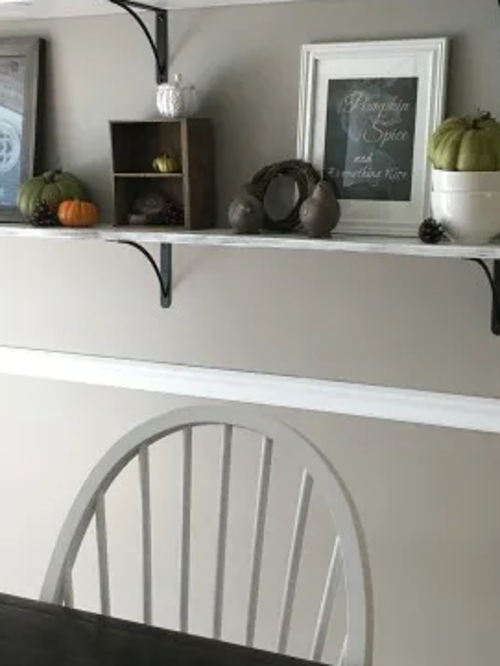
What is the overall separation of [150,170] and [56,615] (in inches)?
43.6

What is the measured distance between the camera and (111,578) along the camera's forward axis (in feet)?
8.35

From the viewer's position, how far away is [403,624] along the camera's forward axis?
228 centimetres

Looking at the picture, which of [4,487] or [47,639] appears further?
[4,487]

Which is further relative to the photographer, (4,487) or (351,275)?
(4,487)

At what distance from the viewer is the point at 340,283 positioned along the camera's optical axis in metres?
2.23

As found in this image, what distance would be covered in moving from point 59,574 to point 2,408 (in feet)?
3.73

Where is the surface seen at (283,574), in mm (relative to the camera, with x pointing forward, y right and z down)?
(2356, 69, 508)

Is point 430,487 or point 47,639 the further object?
point 430,487

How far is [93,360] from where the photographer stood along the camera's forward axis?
2489 mm

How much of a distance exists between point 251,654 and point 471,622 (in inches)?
38.5

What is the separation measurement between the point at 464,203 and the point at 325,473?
0.64m

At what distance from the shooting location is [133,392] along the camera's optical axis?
2.47 m

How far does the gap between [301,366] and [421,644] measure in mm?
609

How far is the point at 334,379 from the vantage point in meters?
2.26

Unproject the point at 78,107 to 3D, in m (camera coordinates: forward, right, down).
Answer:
(2.44, -0.38, -0.50)

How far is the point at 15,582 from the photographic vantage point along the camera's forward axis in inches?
106

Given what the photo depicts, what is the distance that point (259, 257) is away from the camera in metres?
2.30

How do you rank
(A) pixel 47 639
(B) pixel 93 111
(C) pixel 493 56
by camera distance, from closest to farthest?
(A) pixel 47 639 → (C) pixel 493 56 → (B) pixel 93 111

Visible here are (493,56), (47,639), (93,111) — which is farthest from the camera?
(93,111)

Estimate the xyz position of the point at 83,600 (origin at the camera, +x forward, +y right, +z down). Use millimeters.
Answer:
(2555, -381, 612)

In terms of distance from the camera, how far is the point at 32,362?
256 cm

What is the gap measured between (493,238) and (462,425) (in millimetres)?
377
